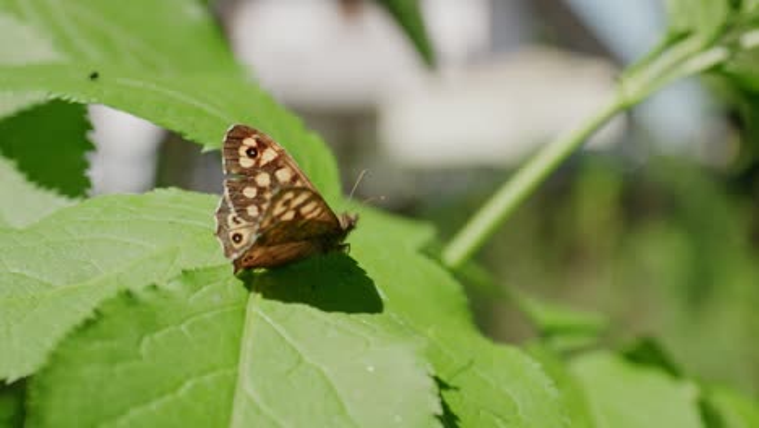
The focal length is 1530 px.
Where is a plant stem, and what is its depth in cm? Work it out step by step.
Position in the image: (524, 185)
Opposite edges: (443, 261), (618, 94)
Size in pixels = sqrt((618 - 443)**2 + (261 - 94)**2) = 242 px
Physical size ~ 5.2 cm
Depth = focal length * physical size / size in pixels = 1530 * 5.2 / 242 = 32.9 cm
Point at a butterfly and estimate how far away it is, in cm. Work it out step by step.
Position in the image: (271, 206)
Opposite edges: (224, 136), (308, 255)
Size in pixels = sqrt((308 - 224)**2 + (255 - 136)**2) = 146 px
Physical size ~ 2.5 cm
Depth = focal length * physical size / size in pixels = 1530 * 2.5 / 146 = 26.2 cm
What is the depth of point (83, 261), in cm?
24.5
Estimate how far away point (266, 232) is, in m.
0.251
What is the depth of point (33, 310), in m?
0.236
